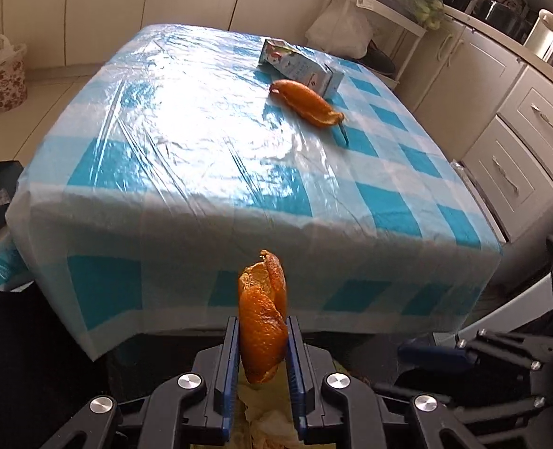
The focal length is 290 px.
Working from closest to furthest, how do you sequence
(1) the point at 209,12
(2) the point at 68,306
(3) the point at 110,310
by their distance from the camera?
(2) the point at 68,306
(3) the point at 110,310
(1) the point at 209,12

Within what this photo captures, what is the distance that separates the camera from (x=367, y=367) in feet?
1.95

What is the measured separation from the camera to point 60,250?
0.494ft

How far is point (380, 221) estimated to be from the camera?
0.23 meters

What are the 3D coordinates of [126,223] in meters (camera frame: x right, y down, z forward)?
(-0.090, -0.002, 0.159)

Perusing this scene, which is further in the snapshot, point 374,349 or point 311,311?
point 374,349

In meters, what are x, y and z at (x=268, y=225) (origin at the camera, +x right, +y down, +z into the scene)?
(-0.005, 0.001, 0.187)

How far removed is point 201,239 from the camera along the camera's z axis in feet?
0.58

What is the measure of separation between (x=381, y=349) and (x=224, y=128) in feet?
2.08

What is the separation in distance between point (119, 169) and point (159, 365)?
43.5 centimetres

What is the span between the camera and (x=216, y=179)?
7.68 inches

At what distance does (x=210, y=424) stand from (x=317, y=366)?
0.131 ft

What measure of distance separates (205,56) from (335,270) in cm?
34.1

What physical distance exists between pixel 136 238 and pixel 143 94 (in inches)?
6.61

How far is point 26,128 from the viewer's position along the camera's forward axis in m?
0.73

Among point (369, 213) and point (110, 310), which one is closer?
point (110, 310)

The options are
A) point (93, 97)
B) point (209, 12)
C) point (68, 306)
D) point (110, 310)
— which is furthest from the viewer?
point (209, 12)

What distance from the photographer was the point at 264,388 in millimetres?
441

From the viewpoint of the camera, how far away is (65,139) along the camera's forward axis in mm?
174

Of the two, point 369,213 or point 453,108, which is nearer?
point 369,213

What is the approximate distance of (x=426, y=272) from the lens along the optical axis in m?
0.26

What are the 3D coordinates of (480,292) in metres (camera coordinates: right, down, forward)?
(0.293, 0.088, 0.330)

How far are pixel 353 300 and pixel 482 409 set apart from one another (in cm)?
18.1
